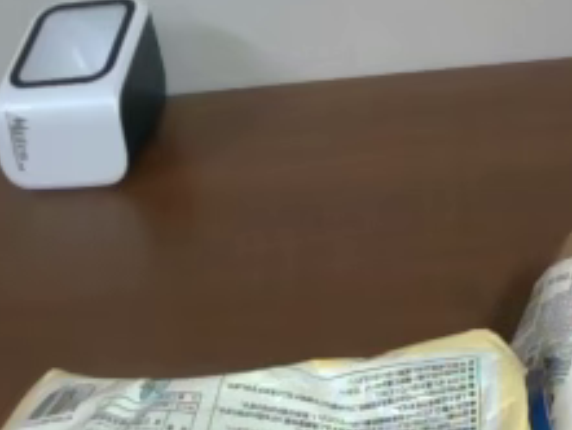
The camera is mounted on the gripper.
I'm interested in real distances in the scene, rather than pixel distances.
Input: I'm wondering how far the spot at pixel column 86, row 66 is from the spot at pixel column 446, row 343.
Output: about 0.357 meters
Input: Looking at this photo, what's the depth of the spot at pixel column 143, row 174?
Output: about 0.560 meters
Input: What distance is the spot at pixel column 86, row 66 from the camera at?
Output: about 0.544 meters
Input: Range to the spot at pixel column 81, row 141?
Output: about 0.534 meters
